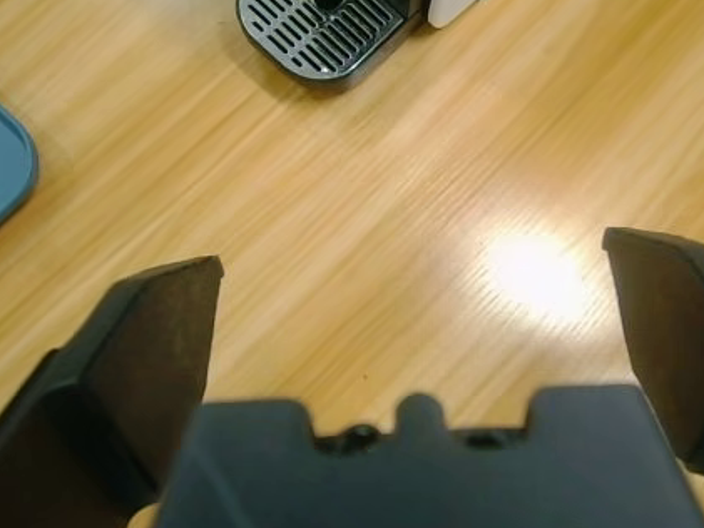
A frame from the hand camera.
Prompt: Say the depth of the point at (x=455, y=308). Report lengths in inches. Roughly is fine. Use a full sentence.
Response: From where the picture was taken, the point at (x=455, y=308) is about 12 inches away.

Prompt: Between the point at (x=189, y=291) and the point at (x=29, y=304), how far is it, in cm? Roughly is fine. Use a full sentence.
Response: The actual distance between the point at (x=29, y=304) and the point at (x=189, y=291) is close to 24 centimeters.

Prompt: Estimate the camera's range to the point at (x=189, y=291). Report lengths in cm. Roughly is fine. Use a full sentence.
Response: In this image, the depth of the point at (x=189, y=291) is roughly 11 centimeters.

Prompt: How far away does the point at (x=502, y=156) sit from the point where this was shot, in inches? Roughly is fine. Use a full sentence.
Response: The point at (x=502, y=156) has a depth from the camera of 13 inches.

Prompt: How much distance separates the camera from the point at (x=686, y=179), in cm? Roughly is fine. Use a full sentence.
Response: The point at (x=686, y=179) is at a depth of 32 centimeters.

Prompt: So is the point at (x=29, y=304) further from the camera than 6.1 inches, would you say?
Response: yes

